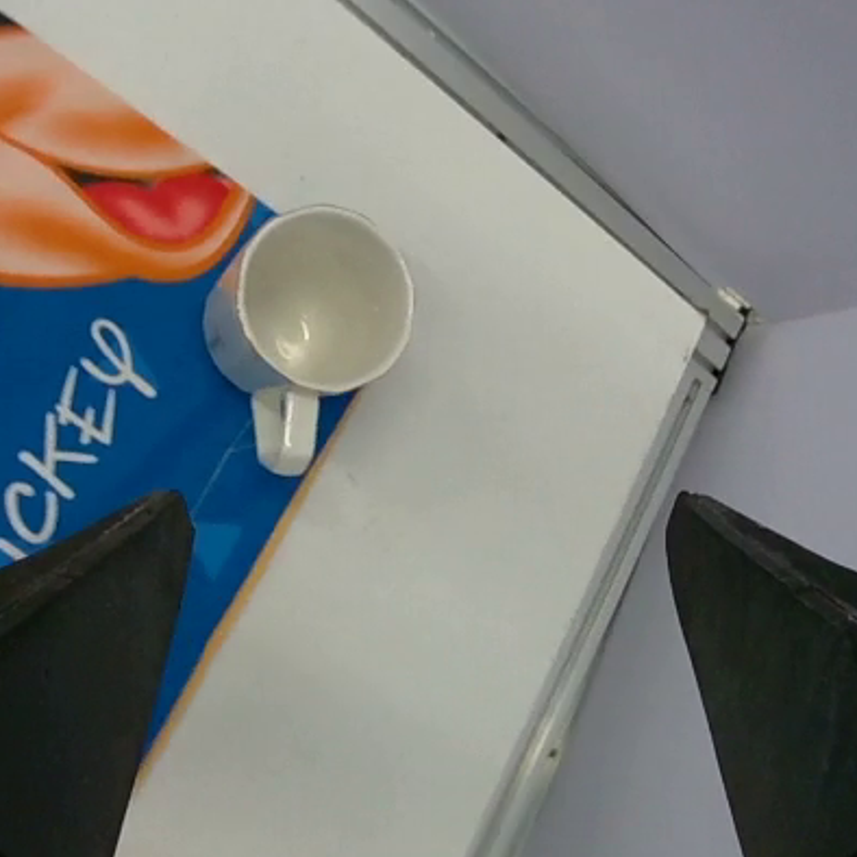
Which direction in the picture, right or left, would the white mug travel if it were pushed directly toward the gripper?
Right.

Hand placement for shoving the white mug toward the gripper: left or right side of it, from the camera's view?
Left.

